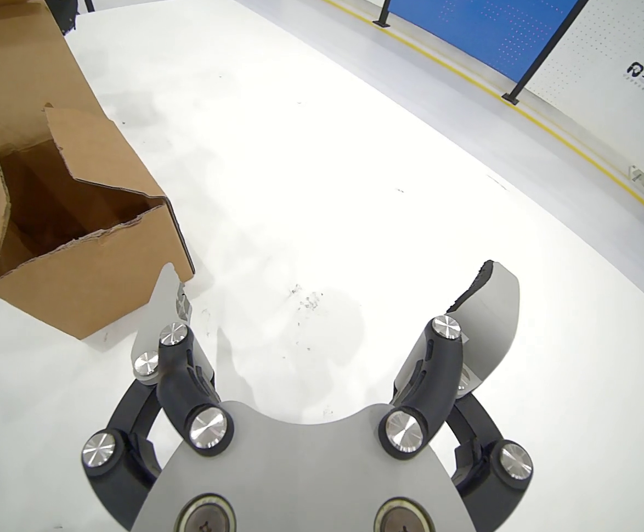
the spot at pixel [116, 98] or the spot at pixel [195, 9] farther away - the spot at pixel [195, 9]
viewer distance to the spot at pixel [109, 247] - 0.127 metres
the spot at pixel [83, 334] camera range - 0.162 metres
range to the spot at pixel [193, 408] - 0.065 metres
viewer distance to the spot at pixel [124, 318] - 0.177 metres
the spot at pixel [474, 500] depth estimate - 0.065 metres
